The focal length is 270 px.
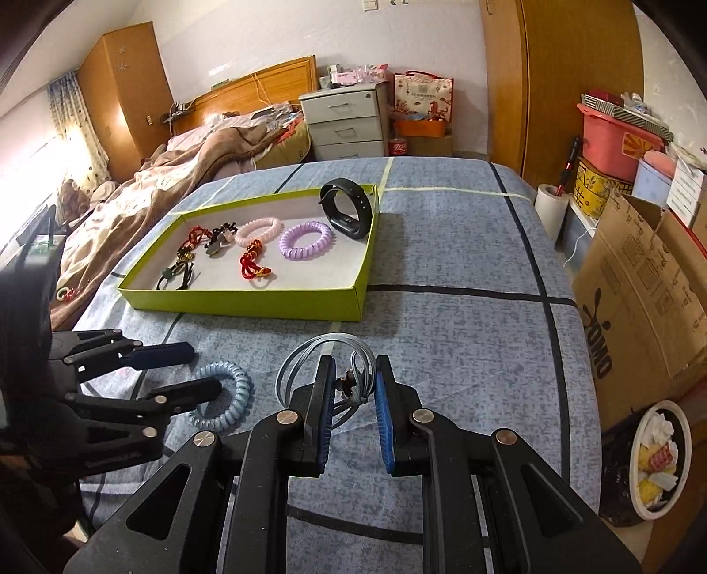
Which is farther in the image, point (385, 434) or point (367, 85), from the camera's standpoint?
point (367, 85)

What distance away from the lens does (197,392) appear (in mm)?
146

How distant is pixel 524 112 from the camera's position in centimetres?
64.1

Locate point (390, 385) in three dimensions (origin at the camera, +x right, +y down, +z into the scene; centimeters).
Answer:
(1.4, 3.2, 9.4)

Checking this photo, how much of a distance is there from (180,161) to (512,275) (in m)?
1.688

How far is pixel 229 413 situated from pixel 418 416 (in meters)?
0.124

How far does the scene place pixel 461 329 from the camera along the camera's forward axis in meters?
0.167

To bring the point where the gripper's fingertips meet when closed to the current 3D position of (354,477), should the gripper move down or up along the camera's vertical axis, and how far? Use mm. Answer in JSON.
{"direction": "down", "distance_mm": 57}

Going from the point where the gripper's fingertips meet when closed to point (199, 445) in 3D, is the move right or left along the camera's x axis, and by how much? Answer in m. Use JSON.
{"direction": "left", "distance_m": 0.044}

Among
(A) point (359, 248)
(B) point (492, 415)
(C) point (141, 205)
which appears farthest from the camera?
(C) point (141, 205)

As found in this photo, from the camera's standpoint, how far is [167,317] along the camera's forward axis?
22.4 centimetres

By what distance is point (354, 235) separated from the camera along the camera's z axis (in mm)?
245

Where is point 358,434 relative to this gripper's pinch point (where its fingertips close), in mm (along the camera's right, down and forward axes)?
(2, 38, 5)

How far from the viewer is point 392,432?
7.2 cm

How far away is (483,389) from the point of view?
137 mm

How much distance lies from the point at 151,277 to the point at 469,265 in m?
0.353

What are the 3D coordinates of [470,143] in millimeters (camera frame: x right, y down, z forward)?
(772, -996, 1445)

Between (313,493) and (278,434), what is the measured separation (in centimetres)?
7.8

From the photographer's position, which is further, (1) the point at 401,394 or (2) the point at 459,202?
(2) the point at 459,202

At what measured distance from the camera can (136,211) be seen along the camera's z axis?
73.3cm

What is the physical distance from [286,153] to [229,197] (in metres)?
0.913

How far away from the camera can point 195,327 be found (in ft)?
0.679

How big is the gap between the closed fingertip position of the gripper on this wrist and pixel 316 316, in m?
0.068

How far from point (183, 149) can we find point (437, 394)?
2.123m

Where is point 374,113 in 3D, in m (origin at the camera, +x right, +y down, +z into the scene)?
(0.108, -0.884, 1.091)

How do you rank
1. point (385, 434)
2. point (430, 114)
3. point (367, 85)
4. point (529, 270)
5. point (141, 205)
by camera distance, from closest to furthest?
1. point (385, 434)
2. point (529, 270)
3. point (141, 205)
4. point (367, 85)
5. point (430, 114)
